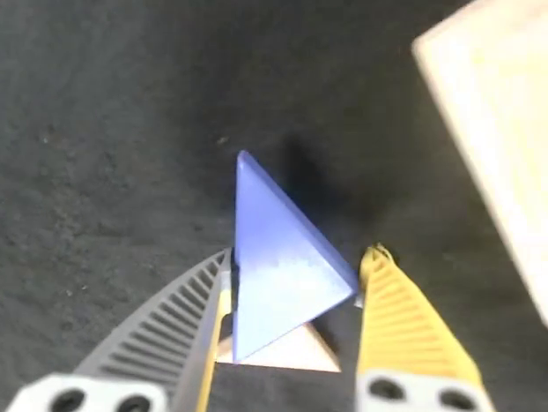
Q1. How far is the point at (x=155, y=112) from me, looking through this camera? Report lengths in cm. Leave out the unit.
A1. 11

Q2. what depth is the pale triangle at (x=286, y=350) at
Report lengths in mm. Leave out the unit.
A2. 141

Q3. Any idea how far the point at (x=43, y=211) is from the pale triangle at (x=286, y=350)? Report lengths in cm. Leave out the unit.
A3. 9

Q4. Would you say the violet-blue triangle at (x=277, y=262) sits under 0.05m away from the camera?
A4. no

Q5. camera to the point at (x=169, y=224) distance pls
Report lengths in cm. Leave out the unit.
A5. 13

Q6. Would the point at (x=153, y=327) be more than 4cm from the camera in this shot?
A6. yes

